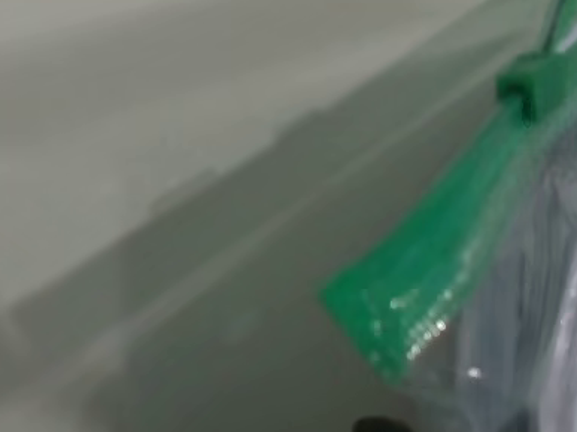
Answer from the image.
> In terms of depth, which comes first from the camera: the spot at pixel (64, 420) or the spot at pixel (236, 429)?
the spot at pixel (64, 420)
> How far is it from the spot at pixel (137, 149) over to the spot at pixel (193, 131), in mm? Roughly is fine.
~12 mm
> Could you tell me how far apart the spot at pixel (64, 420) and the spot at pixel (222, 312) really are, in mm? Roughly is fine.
~35 mm
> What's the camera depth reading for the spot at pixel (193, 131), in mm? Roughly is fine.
~162 mm
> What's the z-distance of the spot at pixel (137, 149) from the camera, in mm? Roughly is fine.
~154 mm
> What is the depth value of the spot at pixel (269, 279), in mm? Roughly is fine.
~168 mm
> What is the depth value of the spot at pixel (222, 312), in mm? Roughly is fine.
~160 mm
